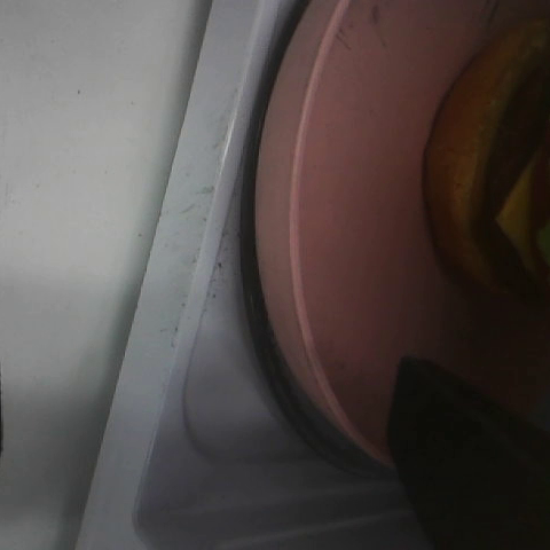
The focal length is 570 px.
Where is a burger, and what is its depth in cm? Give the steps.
Location: (493, 171)
Endpoints: (493, 40), (493, 291)
Size in the image = 291 - 40 = 251 px
Actual size ≈ 9.3 cm
Depth = focal length * actual size / size in the image = 570 * 9.3 / 251 = 21.1 cm
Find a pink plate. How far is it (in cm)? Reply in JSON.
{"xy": [359, 292], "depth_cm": 21.4}
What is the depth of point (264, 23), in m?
0.184
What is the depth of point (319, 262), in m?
0.201
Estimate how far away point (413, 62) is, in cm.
21.2
